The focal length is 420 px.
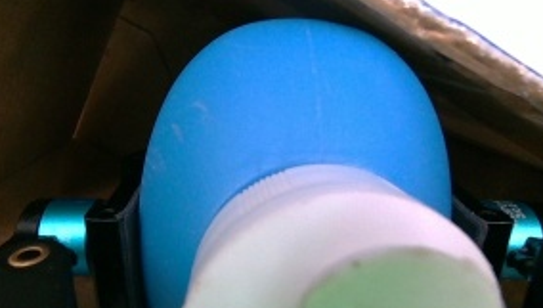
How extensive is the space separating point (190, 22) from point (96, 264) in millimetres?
161

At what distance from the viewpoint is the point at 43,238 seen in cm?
7.7

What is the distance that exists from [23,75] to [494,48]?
0.125 metres

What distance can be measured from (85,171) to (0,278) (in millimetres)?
143

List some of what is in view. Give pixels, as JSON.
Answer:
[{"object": "blue bottle", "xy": [297, 159]}, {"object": "white cap", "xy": [343, 303]}]

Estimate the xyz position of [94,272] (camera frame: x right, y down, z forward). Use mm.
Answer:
(-36, 24, 81)

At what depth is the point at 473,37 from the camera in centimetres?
6.6

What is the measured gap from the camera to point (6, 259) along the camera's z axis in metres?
0.068

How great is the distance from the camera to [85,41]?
172 mm

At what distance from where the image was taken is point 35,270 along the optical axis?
0.065 meters

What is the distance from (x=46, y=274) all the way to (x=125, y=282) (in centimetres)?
2.0

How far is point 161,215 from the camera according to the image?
0.266 ft

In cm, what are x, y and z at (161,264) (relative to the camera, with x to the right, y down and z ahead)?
(-2.2, 2.2, 8.0)

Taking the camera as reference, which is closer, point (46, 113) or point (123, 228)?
point (123, 228)

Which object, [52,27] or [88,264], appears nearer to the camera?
[88,264]

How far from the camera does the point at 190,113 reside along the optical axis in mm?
82

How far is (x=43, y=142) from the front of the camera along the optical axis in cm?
17.3

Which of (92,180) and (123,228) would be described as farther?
(92,180)
